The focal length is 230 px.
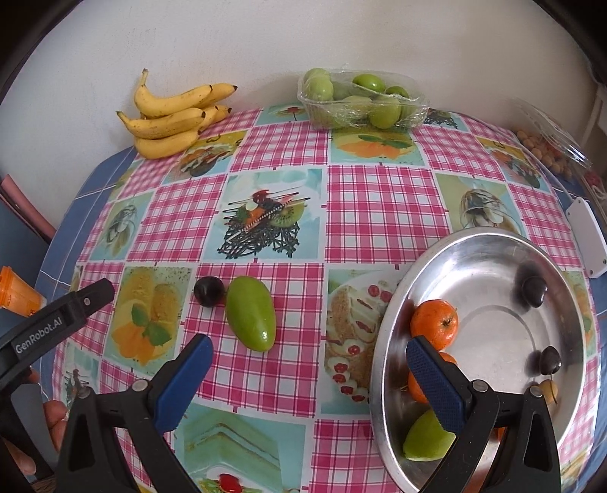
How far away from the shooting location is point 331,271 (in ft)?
0.63

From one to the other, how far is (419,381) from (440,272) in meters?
0.10

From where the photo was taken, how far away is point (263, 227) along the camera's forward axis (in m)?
0.22

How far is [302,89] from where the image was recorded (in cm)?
24.9

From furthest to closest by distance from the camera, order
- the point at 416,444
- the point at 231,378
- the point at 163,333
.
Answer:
1. the point at 163,333
2. the point at 231,378
3. the point at 416,444

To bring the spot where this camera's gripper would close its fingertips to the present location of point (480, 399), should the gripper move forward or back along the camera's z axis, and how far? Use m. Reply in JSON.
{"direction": "back", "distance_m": 0.076}

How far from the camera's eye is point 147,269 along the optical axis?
21.9cm

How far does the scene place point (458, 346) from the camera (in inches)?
5.84

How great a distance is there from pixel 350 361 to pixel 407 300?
0.06 metres

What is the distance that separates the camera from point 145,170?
1.066 feet

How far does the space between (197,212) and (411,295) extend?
0.23 metres

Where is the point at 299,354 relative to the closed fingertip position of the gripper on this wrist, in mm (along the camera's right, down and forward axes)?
(-7, 28, 36)

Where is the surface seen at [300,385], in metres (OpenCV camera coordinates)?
(-0.005, 0.086, 0.154)

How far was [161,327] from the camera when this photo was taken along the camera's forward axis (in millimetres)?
187

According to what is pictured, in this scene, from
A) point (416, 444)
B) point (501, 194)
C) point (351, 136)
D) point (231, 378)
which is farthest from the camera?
point (351, 136)

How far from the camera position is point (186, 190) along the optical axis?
0.870 feet

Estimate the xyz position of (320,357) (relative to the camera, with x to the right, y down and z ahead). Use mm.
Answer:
(9, 66, 163)

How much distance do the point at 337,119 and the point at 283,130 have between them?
90mm

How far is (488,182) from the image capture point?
0.21 metres

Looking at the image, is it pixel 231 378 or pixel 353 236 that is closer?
pixel 231 378

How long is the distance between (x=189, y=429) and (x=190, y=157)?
364 mm

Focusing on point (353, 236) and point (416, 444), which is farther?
point (353, 236)

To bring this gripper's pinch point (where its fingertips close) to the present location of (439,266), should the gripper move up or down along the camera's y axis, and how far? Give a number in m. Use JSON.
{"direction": "up", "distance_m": 0.038}

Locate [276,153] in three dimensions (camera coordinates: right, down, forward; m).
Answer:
(-0.040, -0.144, 0.268)

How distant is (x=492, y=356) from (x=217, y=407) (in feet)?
0.75

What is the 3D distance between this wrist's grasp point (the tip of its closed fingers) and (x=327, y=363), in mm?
47

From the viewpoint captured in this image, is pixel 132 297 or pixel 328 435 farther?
pixel 132 297
